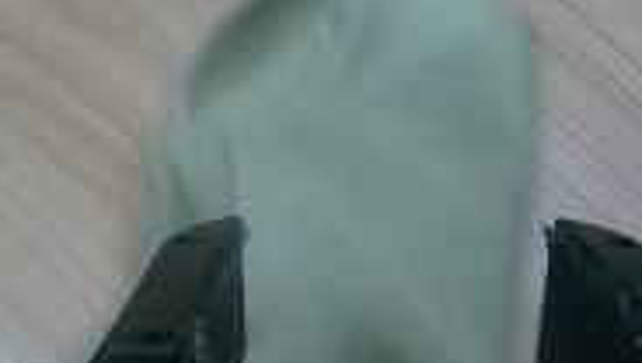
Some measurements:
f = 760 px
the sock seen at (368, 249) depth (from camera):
0.162 metres
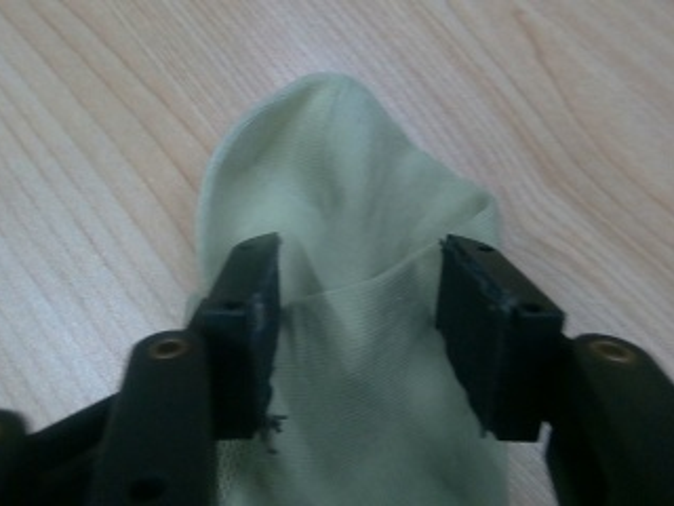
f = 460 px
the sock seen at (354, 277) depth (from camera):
0.096 metres
